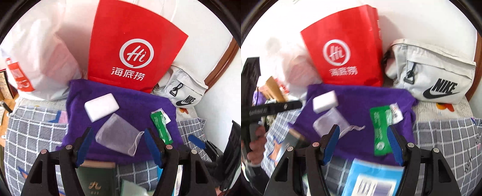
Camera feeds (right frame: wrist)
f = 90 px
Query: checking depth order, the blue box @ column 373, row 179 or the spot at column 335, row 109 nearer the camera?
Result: the blue box @ column 373, row 179
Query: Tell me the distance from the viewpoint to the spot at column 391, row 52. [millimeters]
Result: about 256 mm
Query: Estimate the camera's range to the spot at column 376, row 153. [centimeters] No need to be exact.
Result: about 19 cm
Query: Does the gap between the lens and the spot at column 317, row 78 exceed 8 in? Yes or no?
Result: yes
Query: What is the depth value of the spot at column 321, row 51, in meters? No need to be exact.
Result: about 0.23 m
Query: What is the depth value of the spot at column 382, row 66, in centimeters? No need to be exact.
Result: about 27 cm
